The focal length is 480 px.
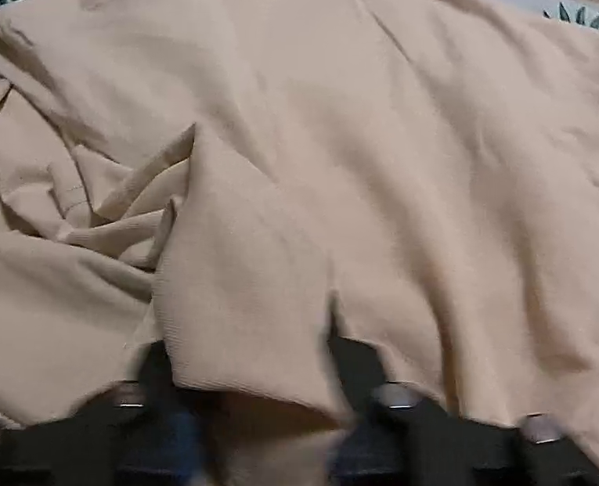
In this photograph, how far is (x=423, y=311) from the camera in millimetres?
126

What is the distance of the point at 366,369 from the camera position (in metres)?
0.092

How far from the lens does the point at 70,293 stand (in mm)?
124

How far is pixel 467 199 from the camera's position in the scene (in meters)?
0.138

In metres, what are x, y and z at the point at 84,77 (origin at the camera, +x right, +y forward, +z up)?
(-0.078, 0.159, 0.059)

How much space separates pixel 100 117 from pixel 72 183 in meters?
0.025

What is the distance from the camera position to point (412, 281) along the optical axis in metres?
0.130

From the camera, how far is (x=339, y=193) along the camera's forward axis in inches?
5.57

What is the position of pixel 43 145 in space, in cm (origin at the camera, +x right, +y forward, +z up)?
(-9.0, 15.5, 3.3)

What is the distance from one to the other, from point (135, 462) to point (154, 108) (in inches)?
4.60

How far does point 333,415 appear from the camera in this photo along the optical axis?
8.4 cm

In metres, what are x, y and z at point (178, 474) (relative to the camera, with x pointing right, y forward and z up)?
(-0.017, 0.067, -0.036)

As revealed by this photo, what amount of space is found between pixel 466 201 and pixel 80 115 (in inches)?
5.08

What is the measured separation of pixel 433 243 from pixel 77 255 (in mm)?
97

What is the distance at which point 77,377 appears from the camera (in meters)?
0.113

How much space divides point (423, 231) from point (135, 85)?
10.7cm

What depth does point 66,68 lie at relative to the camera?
161 mm

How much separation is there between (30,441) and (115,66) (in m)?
0.138
